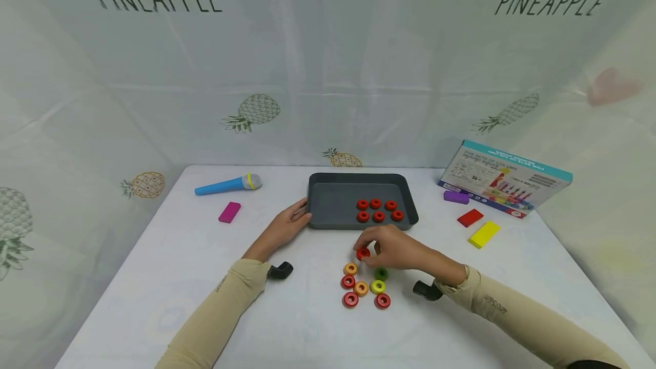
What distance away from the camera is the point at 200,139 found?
0.606 metres

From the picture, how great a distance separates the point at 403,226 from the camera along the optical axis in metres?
0.585

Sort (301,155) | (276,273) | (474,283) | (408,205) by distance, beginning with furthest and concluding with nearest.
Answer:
(301,155), (408,205), (276,273), (474,283)

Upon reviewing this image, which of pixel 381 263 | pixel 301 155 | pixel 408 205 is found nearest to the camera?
pixel 381 263

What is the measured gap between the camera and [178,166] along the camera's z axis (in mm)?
689

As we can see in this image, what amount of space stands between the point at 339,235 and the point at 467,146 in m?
0.393

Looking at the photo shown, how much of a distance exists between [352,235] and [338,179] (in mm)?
174

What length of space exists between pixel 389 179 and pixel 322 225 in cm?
24.2

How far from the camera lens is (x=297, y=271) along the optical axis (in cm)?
49.4

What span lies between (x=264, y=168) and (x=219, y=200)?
0.167 metres

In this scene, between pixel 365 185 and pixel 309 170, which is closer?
pixel 365 185

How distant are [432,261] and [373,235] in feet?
0.348

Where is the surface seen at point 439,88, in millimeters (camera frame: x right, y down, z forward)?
(234, -224, 491)

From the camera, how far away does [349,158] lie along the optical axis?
0.706m

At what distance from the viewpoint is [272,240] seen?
474mm

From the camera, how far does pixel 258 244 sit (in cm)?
47.2

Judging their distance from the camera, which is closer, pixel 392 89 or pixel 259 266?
pixel 259 266

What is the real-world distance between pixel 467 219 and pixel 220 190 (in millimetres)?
654

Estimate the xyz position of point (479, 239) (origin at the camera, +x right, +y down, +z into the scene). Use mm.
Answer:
(355, 144, 547)

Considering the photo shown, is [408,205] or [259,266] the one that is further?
[408,205]

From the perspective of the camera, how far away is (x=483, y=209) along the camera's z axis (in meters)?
0.610

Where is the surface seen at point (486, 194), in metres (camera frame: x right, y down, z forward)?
(0.414, 0.028, 0.611)

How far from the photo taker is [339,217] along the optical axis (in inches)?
23.41
